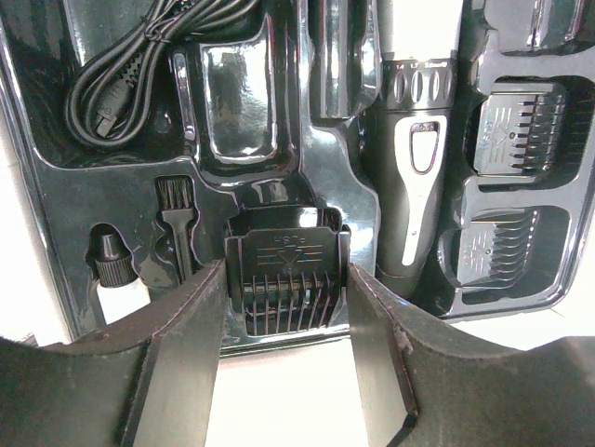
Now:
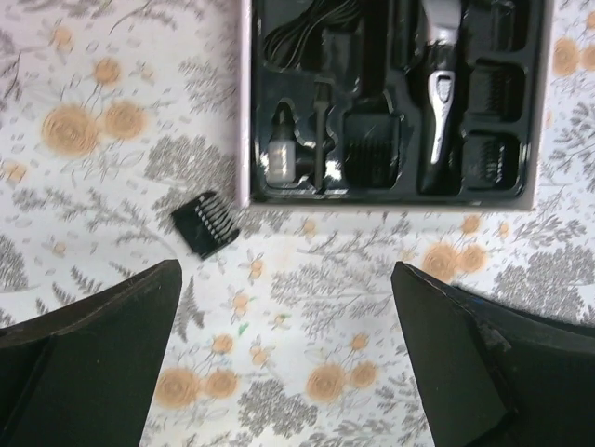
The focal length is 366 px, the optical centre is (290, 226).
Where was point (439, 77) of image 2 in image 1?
[413, 129]
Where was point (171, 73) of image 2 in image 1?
out of view
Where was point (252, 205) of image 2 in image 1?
hidden
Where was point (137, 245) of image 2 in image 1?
out of view
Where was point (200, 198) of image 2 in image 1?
hidden
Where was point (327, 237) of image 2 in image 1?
hidden
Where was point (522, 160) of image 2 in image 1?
[570, 249]
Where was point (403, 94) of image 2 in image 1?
[339, 171]
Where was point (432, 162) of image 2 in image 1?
[405, 264]
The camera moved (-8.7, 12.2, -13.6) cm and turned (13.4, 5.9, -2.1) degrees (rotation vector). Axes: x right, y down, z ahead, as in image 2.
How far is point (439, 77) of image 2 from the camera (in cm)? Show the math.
In image 1: (413, 129)
Lens distortion: small
With the camera's turn undone = (413, 129) rotated by (-13.4, -5.9, 2.1) degrees = (371, 222)
Parallax in y = 222 - 77 = 145 px
Pixels from centre = 222 - 226 = -4 px
Depth = (focal length * move down - pixels from centre * move ahead) / parallax = (366 * 12.2 - (-4) * (-13.6)) / 145 = (4465.2 - 54.4) / 145 = 4410.8 / 145 = 30.4 cm
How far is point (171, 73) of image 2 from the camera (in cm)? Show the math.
In image 1: out of view, so can't triangulate
Estimated depth: about 29.8 cm
